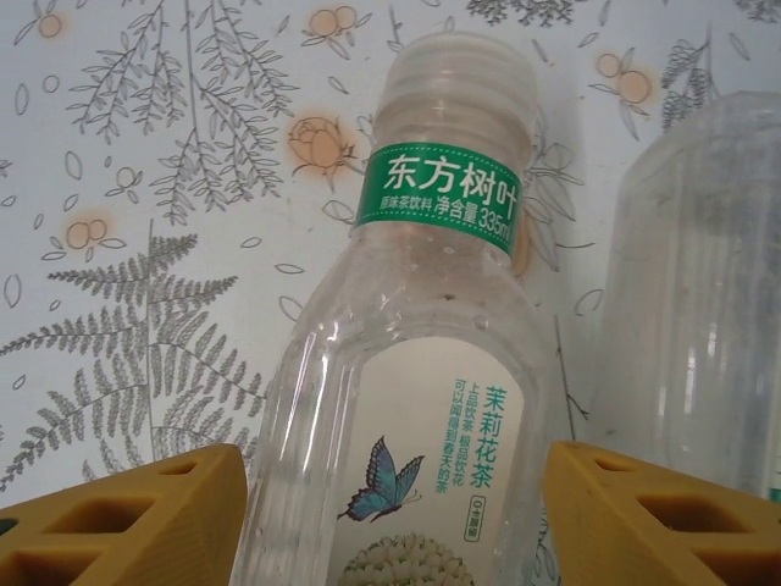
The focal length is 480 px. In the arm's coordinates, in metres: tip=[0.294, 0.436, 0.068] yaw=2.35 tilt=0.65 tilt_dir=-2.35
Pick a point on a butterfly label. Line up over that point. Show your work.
Butterfly label: at (414, 368)
Where the gripper would land: (394, 467)
Offset right in the image ≈ 0.004 m
Offset up in the image ≈ 0.018 m
Image right, in the arm's axes = (cos(yaw), sin(yaw)) = (cos(2.35), sin(2.35)) = (-0.703, 0.711)
Image up, in the arm's axes = (-sin(yaw), cos(yaw)) = (-0.711, -0.703)
Move = offset right * image right + offset up * image up = 0.004 * (-0.703, 0.711) + 0.018 * (-0.711, -0.703) = (-0.016, -0.010) m
Target = tip + move = (0.294, 0.436) + (-0.016, -0.010) = (0.278, 0.426) m
Length of the move = sqrt((-0.016)^2 + (-0.010)^2) = 0.019 m
Lined up before moving (within 0.02 m)? 0.019 < 0.02, so yes
